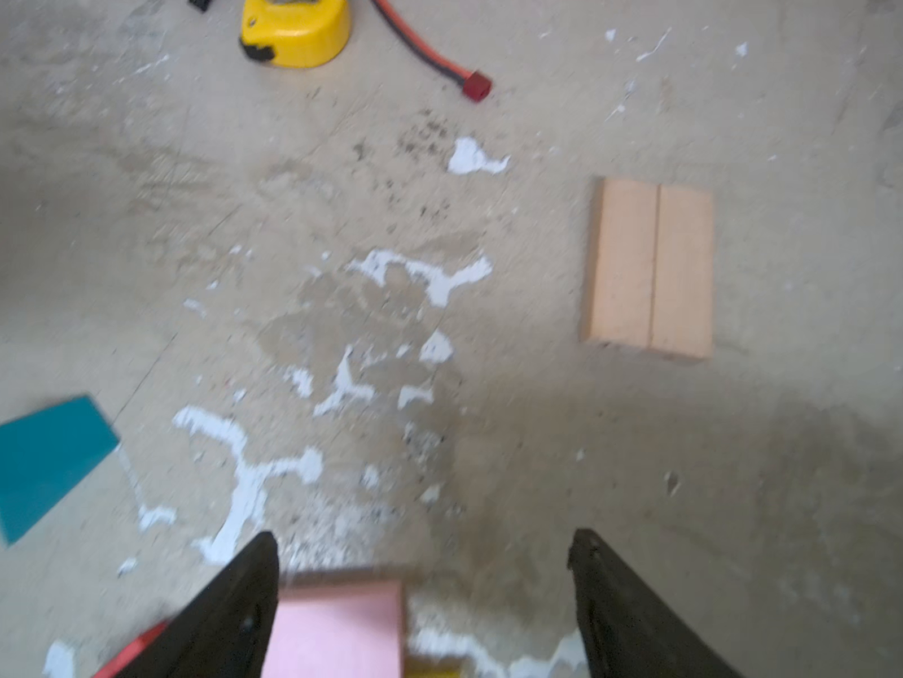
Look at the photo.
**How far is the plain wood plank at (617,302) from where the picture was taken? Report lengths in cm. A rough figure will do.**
approximately 16 centimetres

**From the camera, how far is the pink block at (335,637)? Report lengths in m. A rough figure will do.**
approximately 0.14 metres

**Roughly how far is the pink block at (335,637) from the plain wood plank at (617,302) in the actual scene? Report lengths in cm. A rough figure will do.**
approximately 16 centimetres

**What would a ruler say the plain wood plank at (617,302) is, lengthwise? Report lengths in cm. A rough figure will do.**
approximately 7 centimetres

